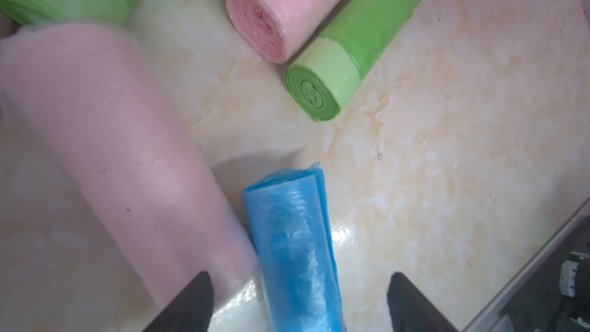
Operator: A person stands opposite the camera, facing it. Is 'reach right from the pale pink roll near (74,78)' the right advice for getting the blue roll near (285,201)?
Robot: no
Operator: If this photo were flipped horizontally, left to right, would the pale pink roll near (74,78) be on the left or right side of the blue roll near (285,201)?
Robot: right
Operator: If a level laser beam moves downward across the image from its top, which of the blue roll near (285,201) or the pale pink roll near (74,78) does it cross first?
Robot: the pale pink roll
